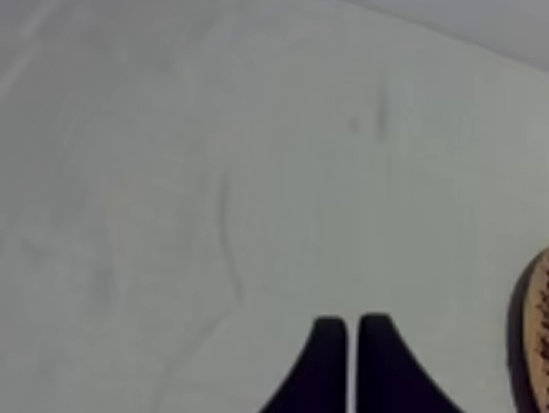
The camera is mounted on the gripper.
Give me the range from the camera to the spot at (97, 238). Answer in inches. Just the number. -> 14.6
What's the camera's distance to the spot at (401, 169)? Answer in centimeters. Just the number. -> 47.1
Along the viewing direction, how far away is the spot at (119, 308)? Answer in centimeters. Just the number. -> 33.9
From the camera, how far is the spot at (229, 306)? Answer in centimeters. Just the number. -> 35.5
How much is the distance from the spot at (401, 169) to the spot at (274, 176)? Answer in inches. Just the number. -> 3.9
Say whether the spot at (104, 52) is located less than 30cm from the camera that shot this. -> no
